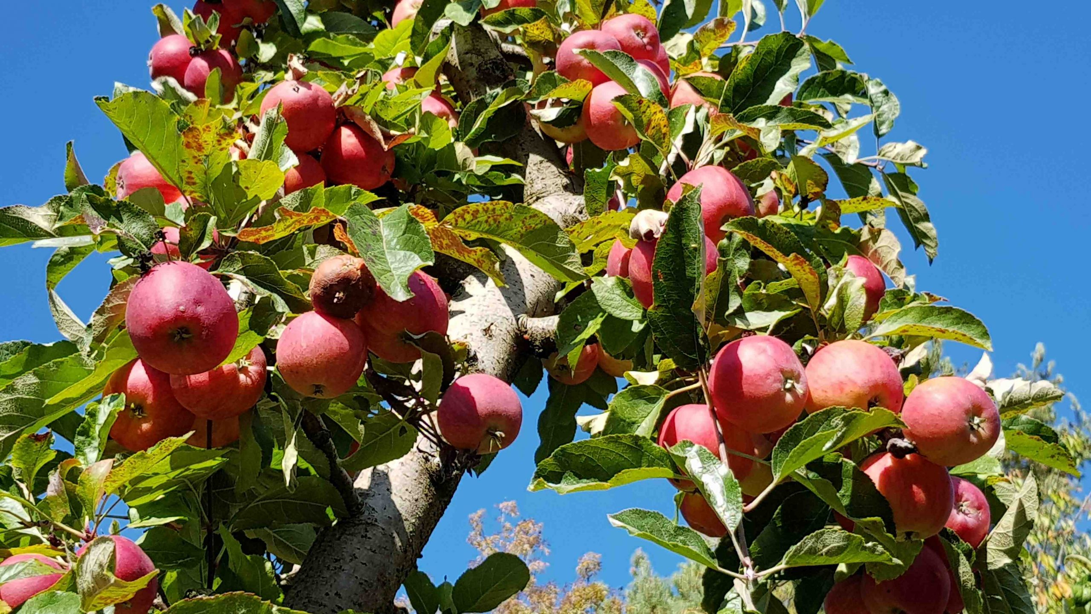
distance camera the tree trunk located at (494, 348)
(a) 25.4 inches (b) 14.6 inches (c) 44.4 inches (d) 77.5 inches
(c)
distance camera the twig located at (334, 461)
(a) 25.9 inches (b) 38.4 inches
(b)
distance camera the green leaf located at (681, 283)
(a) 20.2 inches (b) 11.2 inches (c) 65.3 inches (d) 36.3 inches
(d)
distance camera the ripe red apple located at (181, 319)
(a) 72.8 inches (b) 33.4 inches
(b)
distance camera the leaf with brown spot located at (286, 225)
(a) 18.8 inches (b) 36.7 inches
(b)
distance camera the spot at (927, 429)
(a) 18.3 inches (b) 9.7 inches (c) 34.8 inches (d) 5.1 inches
(c)
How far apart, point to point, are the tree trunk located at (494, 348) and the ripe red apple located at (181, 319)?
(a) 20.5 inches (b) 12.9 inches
(b)
